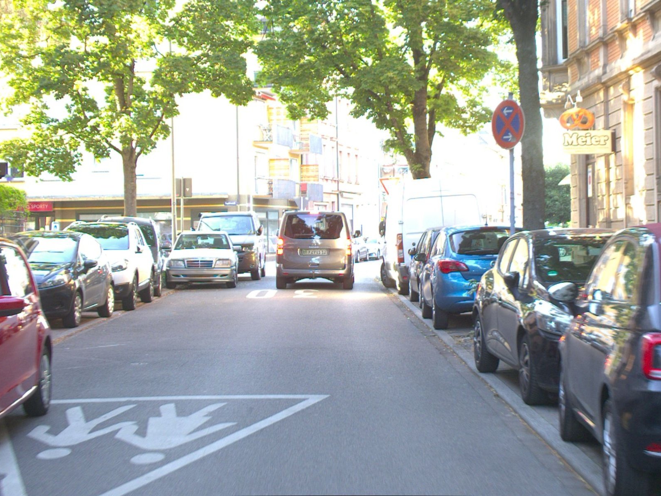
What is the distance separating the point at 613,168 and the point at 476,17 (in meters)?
4.62

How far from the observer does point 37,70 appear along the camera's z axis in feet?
131

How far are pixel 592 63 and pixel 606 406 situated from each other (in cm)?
2712

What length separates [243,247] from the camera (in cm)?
3620

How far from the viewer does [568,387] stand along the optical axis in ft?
32.0

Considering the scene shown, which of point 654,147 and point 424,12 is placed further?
point 424,12

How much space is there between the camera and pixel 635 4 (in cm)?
2977

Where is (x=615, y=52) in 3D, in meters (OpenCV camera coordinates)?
(6.33, -4.31, 31.34)

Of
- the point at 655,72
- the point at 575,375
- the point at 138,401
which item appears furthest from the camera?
the point at 655,72

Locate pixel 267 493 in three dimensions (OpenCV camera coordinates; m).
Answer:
(-0.36, 1.40, 8.16)

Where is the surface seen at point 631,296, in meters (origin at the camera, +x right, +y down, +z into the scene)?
(1.62, 0.26, 7.60)

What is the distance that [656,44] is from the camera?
27.9 m

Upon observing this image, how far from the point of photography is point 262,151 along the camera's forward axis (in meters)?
71.9

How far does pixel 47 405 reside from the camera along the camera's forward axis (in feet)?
36.6

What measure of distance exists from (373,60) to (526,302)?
25.9m

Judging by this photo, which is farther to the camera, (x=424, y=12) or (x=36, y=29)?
(x=36, y=29)

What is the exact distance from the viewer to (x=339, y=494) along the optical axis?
8.20 m

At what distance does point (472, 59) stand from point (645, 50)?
23.5 ft

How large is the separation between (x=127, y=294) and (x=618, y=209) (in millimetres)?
12074

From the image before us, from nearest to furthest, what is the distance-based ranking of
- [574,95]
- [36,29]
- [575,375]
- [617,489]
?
[617,489], [575,375], [574,95], [36,29]

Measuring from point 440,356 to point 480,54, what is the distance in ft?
61.9

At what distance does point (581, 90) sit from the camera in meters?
35.6

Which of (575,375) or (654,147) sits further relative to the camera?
(654,147)
